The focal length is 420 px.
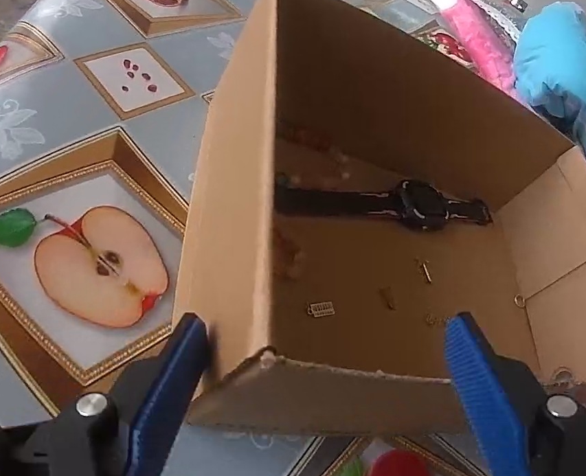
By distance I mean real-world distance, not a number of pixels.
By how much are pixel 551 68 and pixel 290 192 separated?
0.497 m

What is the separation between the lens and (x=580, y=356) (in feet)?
0.801

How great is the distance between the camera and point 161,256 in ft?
0.662

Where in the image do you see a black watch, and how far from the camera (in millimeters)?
(415, 202), 278 millimeters

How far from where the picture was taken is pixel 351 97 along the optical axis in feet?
0.845

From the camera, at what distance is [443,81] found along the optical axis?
248 millimetres

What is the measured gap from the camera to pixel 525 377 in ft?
0.260

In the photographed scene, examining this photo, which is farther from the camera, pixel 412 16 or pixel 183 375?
pixel 412 16

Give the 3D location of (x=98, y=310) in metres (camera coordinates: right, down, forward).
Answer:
(-0.085, 0.032, 0.171)

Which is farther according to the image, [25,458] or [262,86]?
[262,86]

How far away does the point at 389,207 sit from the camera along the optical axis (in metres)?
0.273

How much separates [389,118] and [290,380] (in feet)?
0.704

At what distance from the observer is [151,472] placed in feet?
0.229

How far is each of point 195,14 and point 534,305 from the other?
1.270 ft

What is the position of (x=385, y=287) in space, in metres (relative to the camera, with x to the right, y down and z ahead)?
(0.054, 0.029, 0.246)

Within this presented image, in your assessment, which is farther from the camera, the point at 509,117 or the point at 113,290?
the point at 509,117

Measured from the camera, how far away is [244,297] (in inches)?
4.10

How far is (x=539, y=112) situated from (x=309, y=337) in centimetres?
57.9

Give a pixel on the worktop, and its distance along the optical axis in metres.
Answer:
[0,141], 0.187 metres

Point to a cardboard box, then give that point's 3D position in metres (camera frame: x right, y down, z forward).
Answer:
[227, 251], at (-0.020, 0.004, 0.130)
